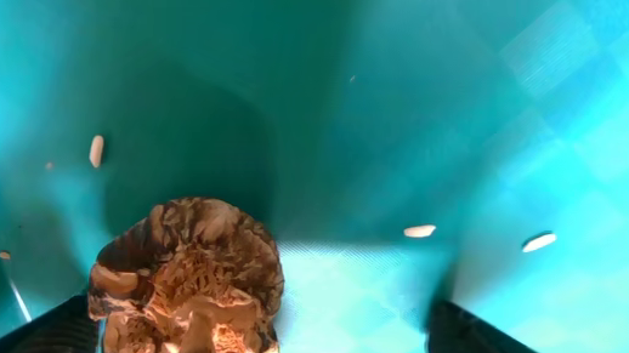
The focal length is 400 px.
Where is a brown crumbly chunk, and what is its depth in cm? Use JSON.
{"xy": [190, 292], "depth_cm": 7.4}
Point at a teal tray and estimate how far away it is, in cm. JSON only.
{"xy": [423, 68], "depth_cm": 6.7}
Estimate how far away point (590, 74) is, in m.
0.067
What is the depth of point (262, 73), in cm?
6.8
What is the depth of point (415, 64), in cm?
6.7
